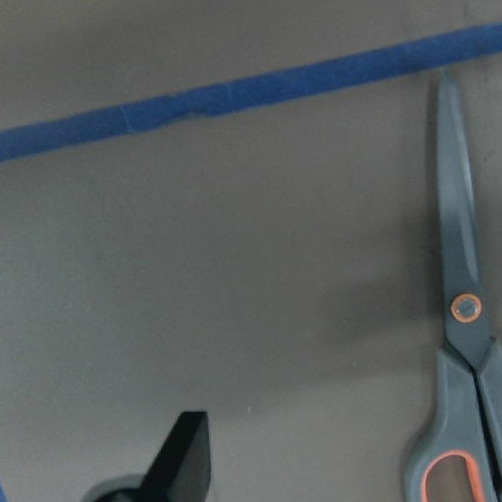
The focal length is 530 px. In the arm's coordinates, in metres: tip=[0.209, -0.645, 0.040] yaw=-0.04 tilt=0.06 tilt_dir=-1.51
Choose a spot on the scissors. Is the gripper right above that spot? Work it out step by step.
Scissors: pixel (474, 424)
Spot straight below the gripper: (351, 412)
Gap right in the picture ≈ 0.045 m
Gap up in the picture ≈ -0.002 m
Picture right, in the arm's axes = (cos(yaw), sin(yaw)) = (cos(-0.04), sin(-0.04)) = (0.999, -0.040)
Picture up, in the arm's axes = (-sin(yaw), cos(yaw)) = (0.040, 0.999)
Move = gap right * picture right + gap up * picture up = 0.045 * (0.999, -0.040) + (-0.002) * (0.040, 0.999) = (0.045, -0.004) m
Goal = tip + move = (0.209, -0.645) + (0.045, -0.004) = (0.254, -0.649) m
Distance to move = sqrt(0.045^2 + (-0.004)^2) = 0.045 m
Lined up (within 0.02 m)? 0.045 >= 0.02, so no
